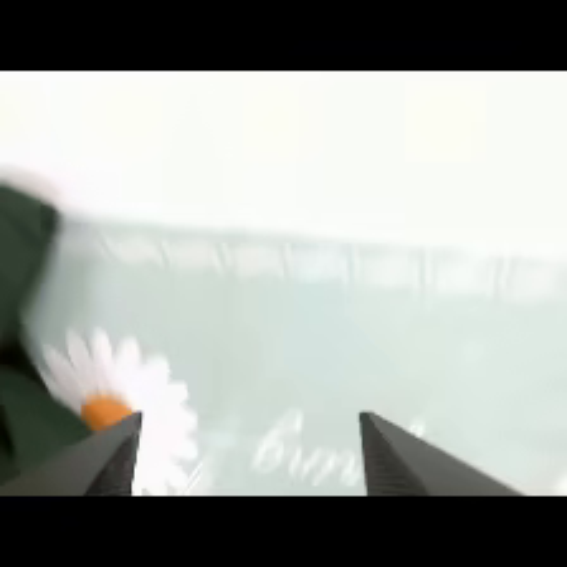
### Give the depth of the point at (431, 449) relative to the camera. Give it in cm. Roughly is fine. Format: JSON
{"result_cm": 16}

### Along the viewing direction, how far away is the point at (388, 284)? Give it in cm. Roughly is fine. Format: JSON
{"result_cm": 32}

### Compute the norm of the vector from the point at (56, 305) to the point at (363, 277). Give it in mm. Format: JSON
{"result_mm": 197}

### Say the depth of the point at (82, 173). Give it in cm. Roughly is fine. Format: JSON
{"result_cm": 35}

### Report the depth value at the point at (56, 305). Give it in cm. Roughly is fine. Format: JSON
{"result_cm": 38}

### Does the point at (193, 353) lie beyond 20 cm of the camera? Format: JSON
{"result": true}

